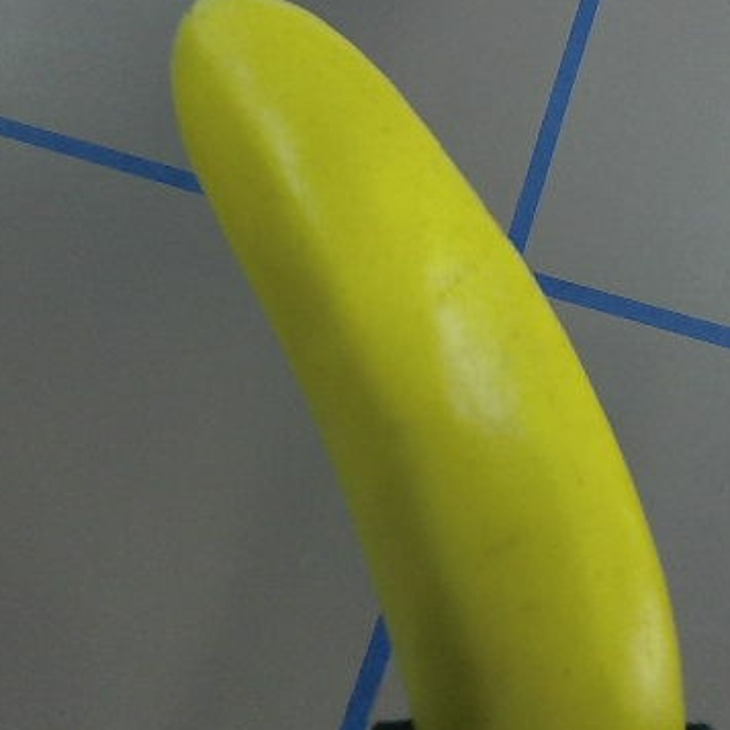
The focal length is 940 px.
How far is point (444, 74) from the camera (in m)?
0.501
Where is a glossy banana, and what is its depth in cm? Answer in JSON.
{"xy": [485, 479], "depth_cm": 13.1}
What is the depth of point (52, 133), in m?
0.497
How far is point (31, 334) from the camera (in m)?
0.454
